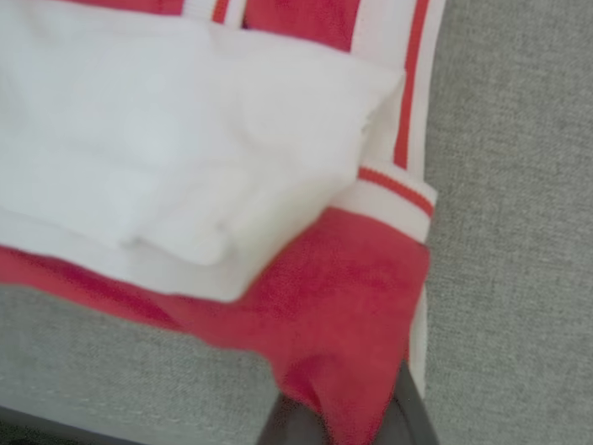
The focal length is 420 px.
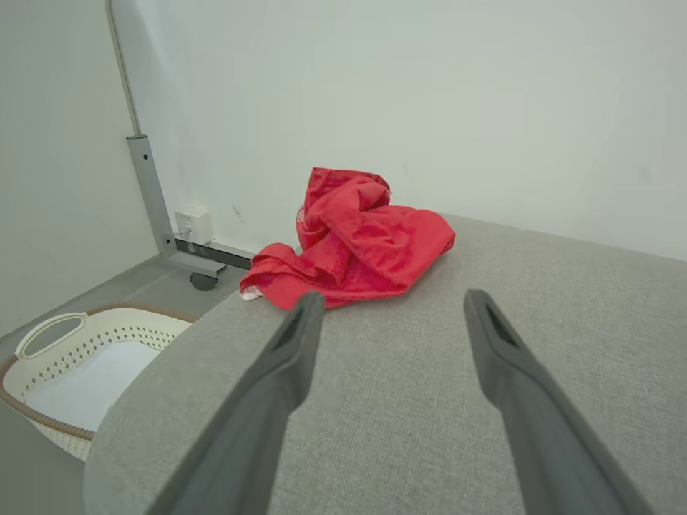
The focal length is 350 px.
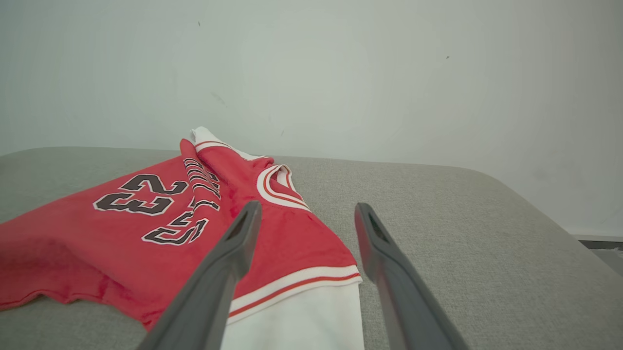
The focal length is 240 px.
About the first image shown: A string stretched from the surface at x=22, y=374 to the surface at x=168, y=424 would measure 4.6cm.
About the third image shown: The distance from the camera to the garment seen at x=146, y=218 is 25.1cm.
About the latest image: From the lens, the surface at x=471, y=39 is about 52.1cm away.
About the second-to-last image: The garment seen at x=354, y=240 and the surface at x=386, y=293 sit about 5.4cm from each other.
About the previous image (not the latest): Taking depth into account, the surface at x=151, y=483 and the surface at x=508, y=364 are 21.5cm apart.
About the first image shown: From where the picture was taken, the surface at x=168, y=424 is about 11.8cm away.
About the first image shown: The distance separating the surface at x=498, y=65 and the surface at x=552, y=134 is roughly 2.5cm.
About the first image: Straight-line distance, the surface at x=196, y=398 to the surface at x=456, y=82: 11.3cm.
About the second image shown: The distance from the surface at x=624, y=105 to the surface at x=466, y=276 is 45.4cm.
